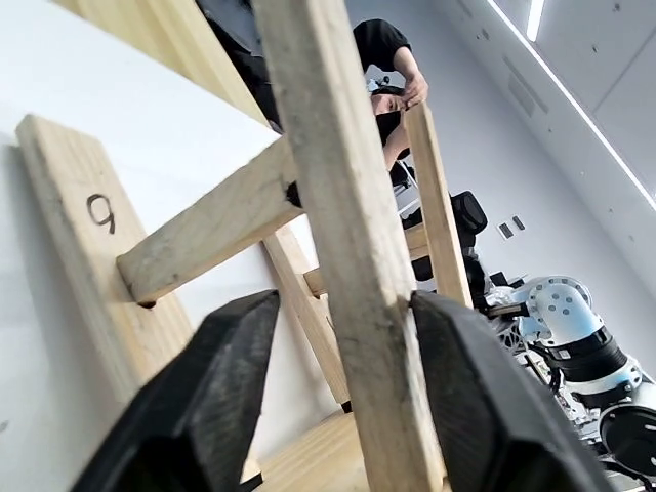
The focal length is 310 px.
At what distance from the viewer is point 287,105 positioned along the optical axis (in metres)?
0.091

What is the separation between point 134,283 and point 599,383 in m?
0.424

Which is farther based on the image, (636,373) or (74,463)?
(636,373)

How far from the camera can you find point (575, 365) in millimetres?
326

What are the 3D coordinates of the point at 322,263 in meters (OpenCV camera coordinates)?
(-0.004, -0.002, 0.092)

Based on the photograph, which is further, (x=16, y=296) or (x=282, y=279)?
(x=282, y=279)

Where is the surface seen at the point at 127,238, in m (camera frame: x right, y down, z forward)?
(-0.107, -0.016, 0.159)

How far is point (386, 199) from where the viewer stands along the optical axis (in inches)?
3.90

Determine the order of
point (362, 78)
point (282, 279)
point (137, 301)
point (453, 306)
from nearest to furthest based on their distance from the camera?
point (453, 306) < point (362, 78) < point (137, 301) < point (282, 279)

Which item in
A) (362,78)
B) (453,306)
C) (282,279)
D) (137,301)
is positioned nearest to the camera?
(453,306)

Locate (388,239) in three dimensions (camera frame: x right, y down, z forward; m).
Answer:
(0.016, -0.009, 0.093)

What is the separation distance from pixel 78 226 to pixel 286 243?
171 mm

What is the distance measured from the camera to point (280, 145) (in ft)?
0.353

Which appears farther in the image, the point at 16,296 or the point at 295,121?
the point at 16,296

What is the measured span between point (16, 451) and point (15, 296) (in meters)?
0.064

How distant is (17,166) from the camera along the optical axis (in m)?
0.166

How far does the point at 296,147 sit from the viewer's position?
0.092 m

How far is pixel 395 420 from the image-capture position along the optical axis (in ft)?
0.294

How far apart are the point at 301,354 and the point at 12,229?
0.203 metres

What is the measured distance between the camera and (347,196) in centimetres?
8.7

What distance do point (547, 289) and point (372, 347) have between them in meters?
0.314

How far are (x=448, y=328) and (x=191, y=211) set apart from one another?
11.0 centimetres

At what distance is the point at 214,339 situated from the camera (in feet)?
0.219
